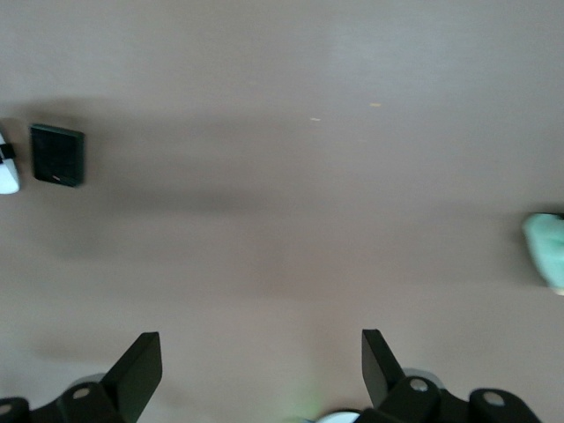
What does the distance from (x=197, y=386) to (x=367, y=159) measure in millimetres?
525

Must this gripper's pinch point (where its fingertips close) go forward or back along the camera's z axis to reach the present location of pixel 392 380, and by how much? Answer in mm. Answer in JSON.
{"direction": "back", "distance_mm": 51}

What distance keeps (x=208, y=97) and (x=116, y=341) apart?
1.554ft

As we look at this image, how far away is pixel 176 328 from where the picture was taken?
60.7 cm

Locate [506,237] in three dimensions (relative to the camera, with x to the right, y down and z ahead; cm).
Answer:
(33.6, 3.7, 51.1)

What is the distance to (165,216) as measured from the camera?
53.3 centimetres

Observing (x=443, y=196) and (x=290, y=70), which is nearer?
(x=290, y=70)

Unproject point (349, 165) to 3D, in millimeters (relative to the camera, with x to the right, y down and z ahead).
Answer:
(93, -68, 488)

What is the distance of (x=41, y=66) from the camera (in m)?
0.47

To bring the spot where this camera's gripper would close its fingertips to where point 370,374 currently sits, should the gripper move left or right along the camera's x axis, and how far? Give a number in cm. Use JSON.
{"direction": "right", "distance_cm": 4.5}

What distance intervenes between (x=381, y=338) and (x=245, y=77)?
1.328 ft

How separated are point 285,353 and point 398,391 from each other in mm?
549

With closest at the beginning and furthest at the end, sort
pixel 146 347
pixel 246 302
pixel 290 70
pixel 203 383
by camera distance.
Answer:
pixel 146 347 → pixel 290 70 → pixel 246 302 → pixel 203 383

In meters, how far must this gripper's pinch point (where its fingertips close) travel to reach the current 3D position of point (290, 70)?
0.38

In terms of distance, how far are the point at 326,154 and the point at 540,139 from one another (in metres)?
0.29

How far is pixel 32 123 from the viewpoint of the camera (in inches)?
19.33

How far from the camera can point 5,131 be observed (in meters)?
0.50

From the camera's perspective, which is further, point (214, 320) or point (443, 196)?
point (214, 320)

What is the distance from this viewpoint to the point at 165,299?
58.7 cm

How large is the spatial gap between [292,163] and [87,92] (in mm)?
305

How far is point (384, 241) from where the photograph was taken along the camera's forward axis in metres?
0.53

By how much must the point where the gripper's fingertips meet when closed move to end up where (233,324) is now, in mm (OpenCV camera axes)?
(-77, 136, 433)

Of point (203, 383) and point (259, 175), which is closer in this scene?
point (259, 175)

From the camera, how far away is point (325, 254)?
53.9 cm

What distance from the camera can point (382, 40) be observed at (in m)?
0.43

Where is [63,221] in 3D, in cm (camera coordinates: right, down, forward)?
(-35.6, 1.4, 54.7)

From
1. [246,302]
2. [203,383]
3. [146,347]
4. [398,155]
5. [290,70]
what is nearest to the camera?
[146,347]
